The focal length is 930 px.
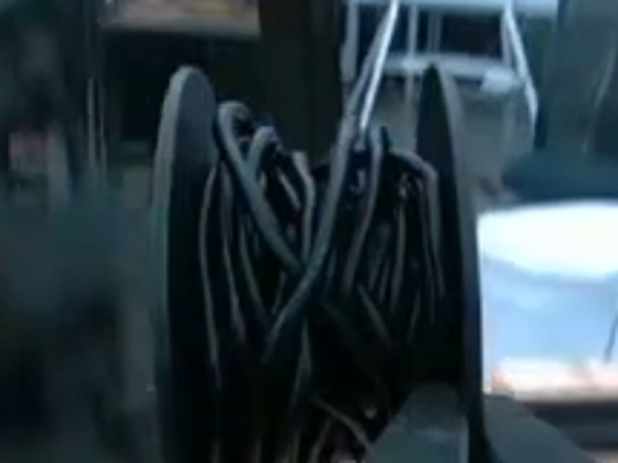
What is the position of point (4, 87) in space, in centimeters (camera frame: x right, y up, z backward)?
(-10.8, 5.1, -34.5)

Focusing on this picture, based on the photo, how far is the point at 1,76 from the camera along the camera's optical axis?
34.4cm

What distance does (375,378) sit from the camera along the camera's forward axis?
0.388ft

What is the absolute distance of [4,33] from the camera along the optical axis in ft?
1.14

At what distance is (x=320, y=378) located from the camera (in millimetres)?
120

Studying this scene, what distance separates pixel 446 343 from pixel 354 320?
12mm

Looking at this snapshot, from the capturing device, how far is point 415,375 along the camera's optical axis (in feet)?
0.39

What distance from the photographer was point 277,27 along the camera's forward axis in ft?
1.86

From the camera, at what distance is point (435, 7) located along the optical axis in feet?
16.19

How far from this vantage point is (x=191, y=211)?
0.394 feet

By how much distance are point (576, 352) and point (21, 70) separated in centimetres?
163.9

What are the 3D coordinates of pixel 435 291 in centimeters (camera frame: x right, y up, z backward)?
(1.6, -0.8, -11.8)

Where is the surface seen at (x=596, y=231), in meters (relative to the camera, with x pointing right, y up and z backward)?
(0.594, -0.001, -1.881)

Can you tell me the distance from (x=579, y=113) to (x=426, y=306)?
3.11 meters

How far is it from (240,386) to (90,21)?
301mm

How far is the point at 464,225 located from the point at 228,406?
38 mm

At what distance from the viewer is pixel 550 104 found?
3.15m
